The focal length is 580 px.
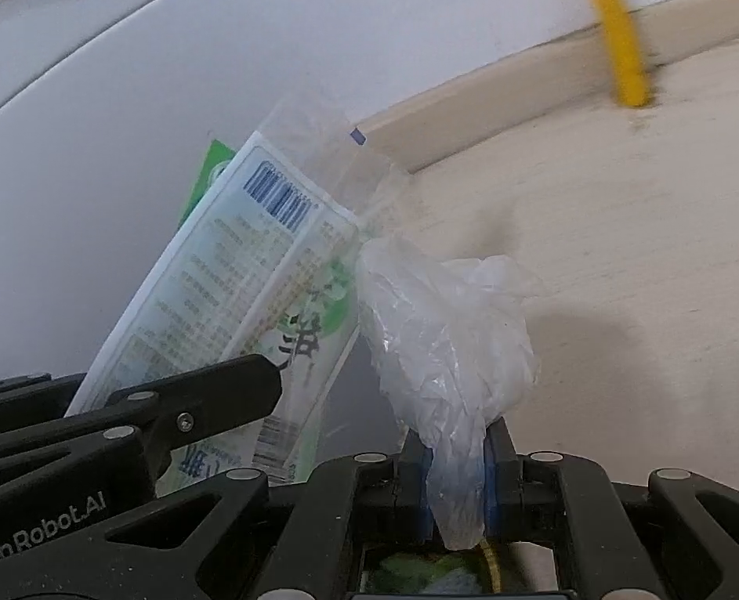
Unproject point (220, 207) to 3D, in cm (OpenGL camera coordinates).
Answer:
(-4.4, 2.7, -16.5)

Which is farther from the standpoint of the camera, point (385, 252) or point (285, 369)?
point (285, 369)

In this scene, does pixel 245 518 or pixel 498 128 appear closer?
pixel 245 518

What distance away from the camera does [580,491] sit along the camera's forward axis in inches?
3.13

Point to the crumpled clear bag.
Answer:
[452,347]

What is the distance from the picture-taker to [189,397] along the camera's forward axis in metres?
0.144

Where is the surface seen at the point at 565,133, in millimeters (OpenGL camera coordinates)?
(116, 101, -323)

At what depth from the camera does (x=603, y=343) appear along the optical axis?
220 millimetres

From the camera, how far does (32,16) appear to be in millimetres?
248

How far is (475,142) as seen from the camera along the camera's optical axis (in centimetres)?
34.6

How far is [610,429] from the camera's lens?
19.4 centimetres

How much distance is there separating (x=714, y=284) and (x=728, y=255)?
0.064ft

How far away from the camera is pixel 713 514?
0.231 ft

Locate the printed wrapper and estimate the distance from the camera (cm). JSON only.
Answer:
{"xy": [244, 284], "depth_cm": 17.0}

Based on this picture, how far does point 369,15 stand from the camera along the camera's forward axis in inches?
11.80

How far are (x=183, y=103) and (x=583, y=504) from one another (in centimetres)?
30.5

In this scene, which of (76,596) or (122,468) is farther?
(122,468)

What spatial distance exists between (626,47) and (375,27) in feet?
0.507

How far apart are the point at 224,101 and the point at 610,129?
0.227m
